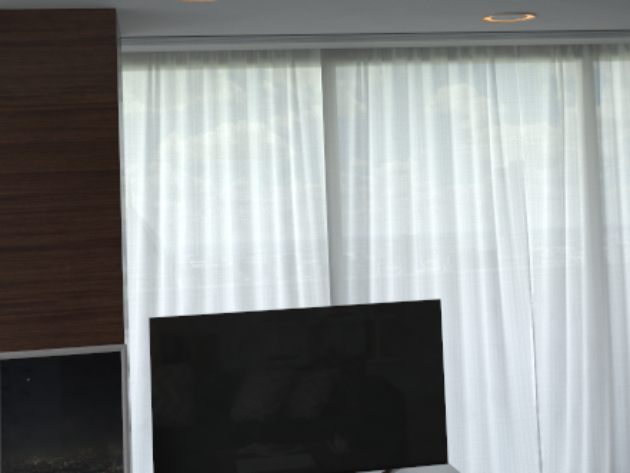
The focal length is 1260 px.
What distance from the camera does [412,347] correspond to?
5.49 meters

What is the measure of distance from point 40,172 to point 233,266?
71.5 inches

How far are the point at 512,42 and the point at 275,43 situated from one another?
1.28 metres

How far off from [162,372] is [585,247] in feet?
8.93

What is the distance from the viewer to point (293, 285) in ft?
22.1

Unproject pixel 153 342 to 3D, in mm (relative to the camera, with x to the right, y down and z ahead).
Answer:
(-654, 426, 5358)

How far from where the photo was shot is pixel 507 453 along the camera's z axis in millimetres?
6890

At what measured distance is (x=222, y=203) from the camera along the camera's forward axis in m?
6.74

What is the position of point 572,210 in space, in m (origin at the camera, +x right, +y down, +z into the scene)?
(1.43, -0.14, 6.95)

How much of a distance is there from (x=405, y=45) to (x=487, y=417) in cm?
206

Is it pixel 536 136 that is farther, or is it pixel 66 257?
pixel 536 136

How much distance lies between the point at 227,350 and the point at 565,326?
228 centimetres

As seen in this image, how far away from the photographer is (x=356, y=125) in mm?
6779

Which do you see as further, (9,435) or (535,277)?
(535,277)

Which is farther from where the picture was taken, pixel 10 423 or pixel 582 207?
pixel 582 207

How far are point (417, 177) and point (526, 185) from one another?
61 centimetres

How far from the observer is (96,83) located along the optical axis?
5.16m

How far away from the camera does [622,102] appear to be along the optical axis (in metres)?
6.99

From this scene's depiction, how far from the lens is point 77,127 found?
5158 mm

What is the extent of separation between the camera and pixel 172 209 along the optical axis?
669 centimetres

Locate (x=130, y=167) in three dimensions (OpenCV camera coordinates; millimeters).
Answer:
(-947, -362, 6673)
